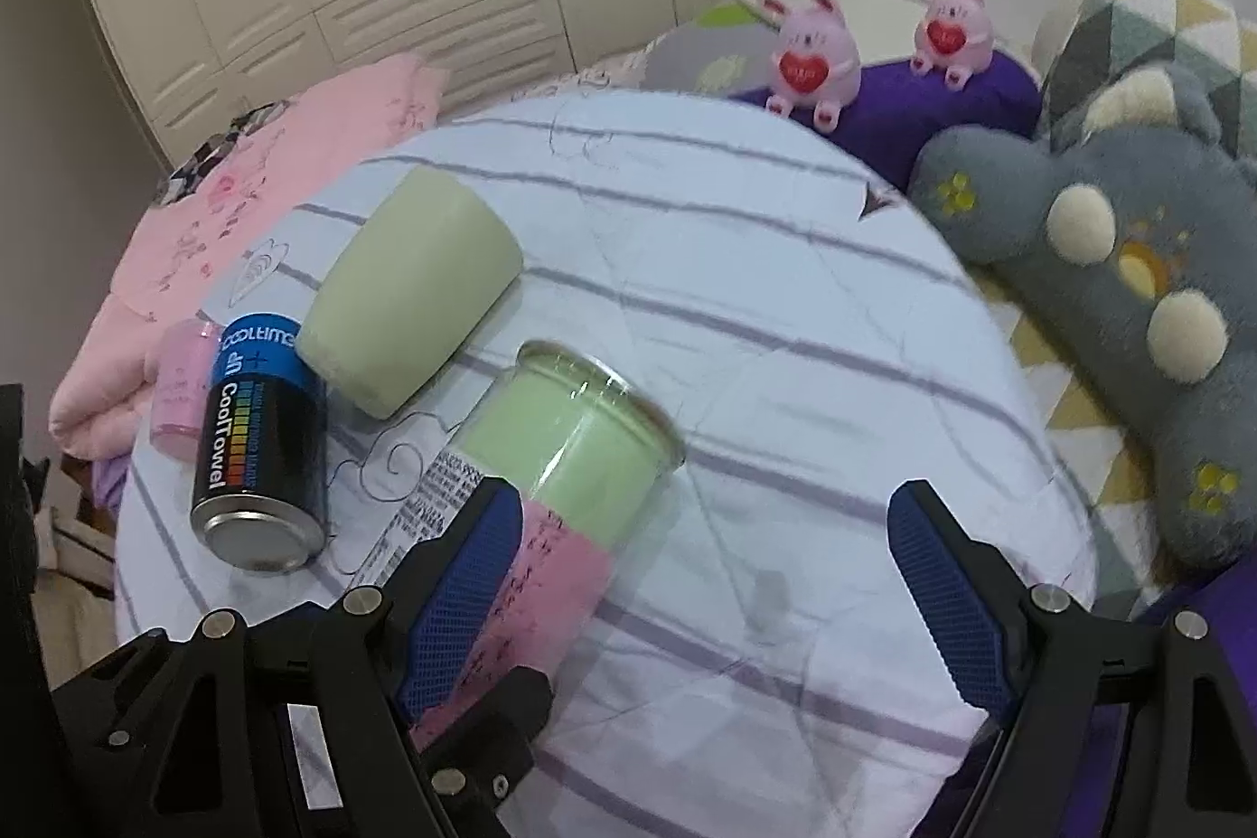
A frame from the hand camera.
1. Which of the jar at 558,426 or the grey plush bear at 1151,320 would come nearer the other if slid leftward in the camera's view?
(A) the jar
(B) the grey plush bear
B
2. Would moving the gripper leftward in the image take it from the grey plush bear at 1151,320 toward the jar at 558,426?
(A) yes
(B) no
A
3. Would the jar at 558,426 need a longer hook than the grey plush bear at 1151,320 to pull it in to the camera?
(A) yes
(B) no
B
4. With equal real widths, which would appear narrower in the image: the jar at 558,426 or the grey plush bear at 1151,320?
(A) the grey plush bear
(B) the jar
A
